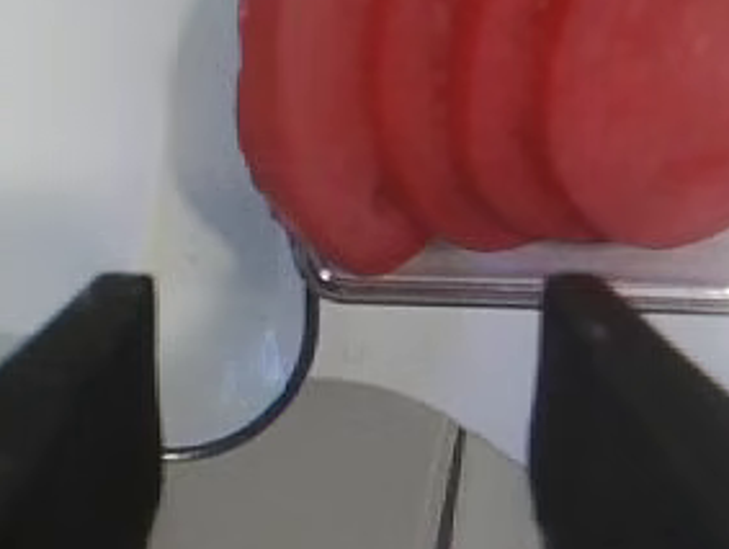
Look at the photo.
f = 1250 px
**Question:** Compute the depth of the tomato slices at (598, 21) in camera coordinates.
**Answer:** 19.5 centimeters

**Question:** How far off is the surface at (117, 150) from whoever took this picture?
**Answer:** 25.8 centimeters

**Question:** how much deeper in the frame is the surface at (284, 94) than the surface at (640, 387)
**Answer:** 8.7 centimeters

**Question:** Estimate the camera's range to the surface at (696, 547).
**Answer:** 7.6 centimeters

